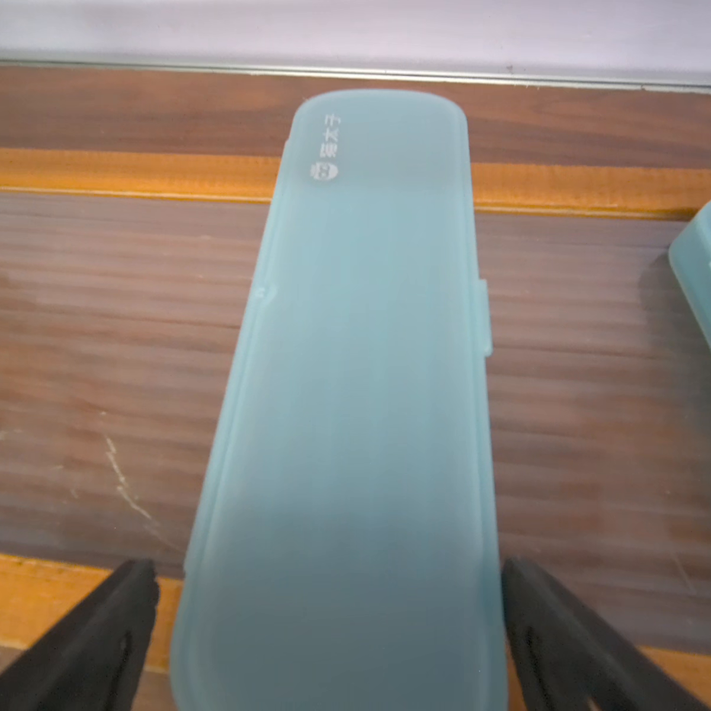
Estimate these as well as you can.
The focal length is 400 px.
Where does the teal case at (342, 603) sit laterally compared with the fingertips? I need it in cm.
right by 0.7 cm

i need the depth for the teal case at (342, 603)
I need it in cm.
approx. 9.0 cm

